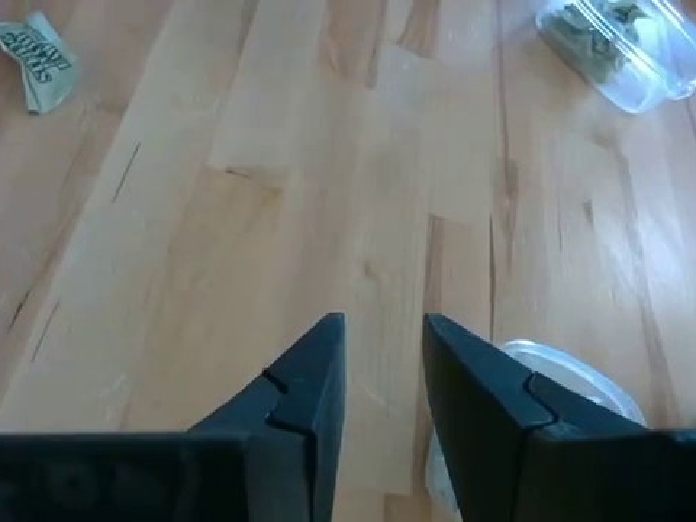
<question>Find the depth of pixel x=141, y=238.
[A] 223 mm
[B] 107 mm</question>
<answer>A</answer>
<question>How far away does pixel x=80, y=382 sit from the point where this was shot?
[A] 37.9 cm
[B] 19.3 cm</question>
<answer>B</answer>
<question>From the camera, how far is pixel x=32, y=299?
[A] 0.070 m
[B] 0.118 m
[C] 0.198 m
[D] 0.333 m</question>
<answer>C</answer>
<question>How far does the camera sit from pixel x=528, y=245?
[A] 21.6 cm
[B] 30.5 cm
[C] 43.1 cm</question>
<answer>B</answer>
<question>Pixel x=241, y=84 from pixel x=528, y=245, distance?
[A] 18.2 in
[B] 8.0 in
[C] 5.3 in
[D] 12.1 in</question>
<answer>B</answer>
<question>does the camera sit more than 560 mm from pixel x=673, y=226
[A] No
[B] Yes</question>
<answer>A</answer>
